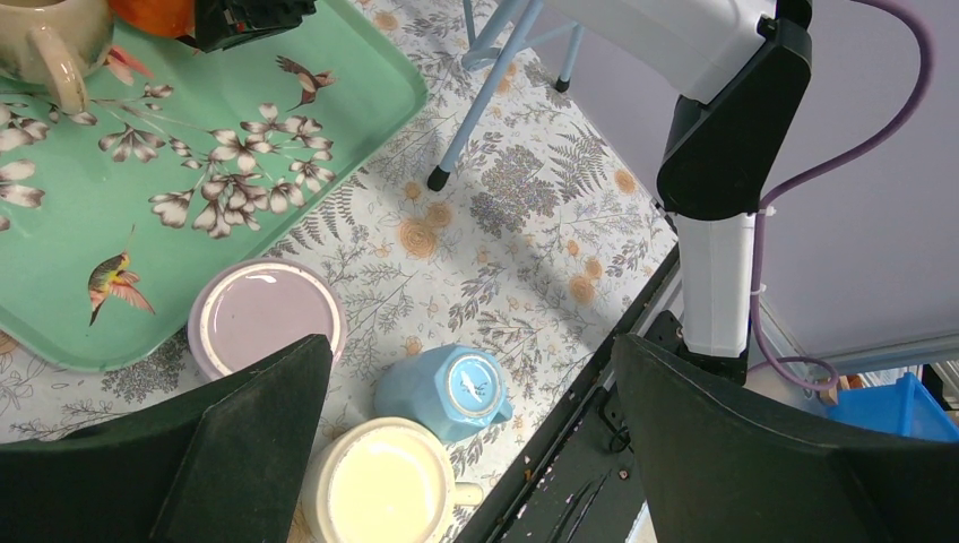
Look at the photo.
If the blue mug at pixel (x=441, y=389) and the cream mug at pixel (x=54, y=31) are sorted by x with reverse=False, which ends up last, the cream mug at pixel (x=54, y=31) or the blue mug at pixel (x=441, y=389)?
[A] the cream mug
[B] the blue mug
B

If a tracker's offset is estimated x minus true x (rightward positive), and it put the estimate on the cream mug at pixel (x=54, y=31) when the truth was the blue mug at pixel (x=441, y=389), is the offset positive or negative?
[A] positive
[B] negative
B

